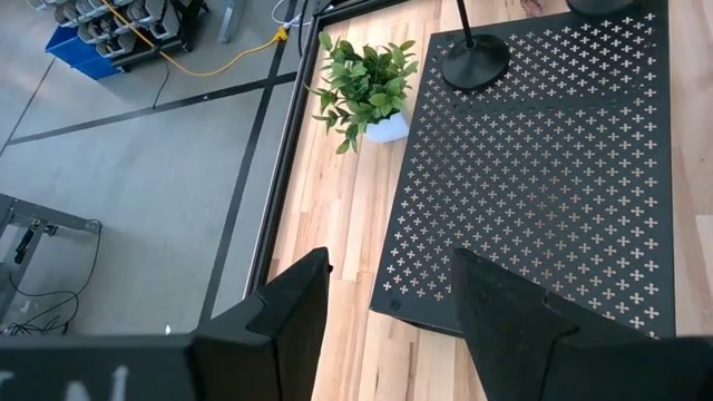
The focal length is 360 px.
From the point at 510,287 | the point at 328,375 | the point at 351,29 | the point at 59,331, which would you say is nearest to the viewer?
the point at 510,287

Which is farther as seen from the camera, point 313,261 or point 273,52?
point 273,52

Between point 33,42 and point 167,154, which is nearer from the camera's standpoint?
point 167,154

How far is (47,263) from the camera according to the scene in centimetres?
243.1

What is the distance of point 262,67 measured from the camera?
2272mm

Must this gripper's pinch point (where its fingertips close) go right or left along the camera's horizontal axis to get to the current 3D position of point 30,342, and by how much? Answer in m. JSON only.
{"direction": "left", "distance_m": 0.042}

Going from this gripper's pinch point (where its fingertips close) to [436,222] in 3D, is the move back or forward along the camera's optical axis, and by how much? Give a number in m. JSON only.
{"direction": "forward", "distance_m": 0.220}

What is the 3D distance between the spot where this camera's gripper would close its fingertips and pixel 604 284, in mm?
221

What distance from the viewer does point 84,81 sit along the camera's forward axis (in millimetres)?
3384

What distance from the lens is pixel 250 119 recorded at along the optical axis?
6.951ft

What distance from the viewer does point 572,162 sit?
0.30 meters

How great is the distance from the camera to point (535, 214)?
0.29 meters

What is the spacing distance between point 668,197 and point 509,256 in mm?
117

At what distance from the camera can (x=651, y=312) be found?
0.773ft

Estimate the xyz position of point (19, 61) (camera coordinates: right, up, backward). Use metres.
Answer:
(-3.766, 1.576, -3.960)

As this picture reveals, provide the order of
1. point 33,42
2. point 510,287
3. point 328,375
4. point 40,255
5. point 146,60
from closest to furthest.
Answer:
point 510,287
point 328,375
point 40,255
point 146,60
point 33,42

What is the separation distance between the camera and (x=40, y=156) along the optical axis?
3143 millimetres

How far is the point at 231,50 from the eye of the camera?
2504mm

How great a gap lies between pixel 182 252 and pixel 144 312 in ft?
1.17

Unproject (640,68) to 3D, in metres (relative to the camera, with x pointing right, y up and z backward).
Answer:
(0.236, 0.114, -0.299)

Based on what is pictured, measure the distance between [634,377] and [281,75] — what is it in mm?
2309

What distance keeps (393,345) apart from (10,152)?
4588mm

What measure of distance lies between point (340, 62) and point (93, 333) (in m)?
2.26

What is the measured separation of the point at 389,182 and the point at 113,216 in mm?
2447

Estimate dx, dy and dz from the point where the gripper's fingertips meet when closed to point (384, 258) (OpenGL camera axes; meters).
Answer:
(0.014, -0.032, -0.226)

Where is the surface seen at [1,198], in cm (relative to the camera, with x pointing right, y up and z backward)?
(-197.8, 2.9, -197.4)

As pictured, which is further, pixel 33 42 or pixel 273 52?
pixel 33 42
